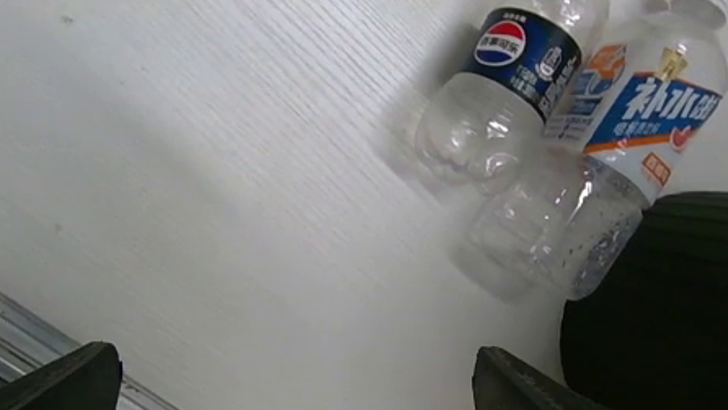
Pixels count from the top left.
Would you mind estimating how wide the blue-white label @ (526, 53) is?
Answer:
About 0.052 metres.
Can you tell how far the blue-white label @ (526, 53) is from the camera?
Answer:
About 0.323 metres.
